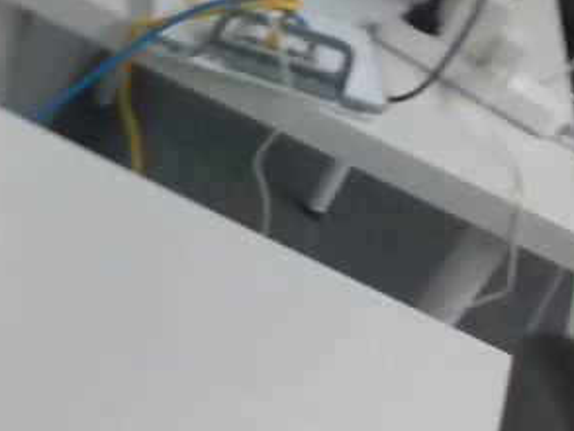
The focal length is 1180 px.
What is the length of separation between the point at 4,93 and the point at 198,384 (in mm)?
503

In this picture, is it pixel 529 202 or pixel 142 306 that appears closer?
pixel 142 306

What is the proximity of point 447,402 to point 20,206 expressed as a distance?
11.43 inches

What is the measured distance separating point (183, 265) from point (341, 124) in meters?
0.294

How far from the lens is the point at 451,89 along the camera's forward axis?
1140 millimetres

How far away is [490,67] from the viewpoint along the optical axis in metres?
1.148

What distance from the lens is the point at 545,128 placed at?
1129mm

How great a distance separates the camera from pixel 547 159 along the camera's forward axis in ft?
3.606

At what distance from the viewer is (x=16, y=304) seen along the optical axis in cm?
66.5

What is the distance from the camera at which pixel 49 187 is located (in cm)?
76.5

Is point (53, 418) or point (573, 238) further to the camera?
point (573, 238)

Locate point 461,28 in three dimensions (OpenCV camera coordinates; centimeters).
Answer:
(16.7, -18.0, 115.5)

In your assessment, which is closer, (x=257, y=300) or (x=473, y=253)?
(x=257, y=300)

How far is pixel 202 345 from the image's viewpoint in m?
0.700

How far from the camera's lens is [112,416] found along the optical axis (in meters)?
0.626

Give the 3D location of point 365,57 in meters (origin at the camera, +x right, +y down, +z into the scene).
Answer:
(0.071, -0.143, 1.075)

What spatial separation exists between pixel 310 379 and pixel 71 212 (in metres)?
0.184

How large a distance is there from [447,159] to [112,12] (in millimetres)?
309

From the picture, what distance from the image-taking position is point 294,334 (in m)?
0.746

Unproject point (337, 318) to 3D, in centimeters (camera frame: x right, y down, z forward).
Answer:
(3.2, 6.6, 77.7)

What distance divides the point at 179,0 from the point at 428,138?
24.6cm
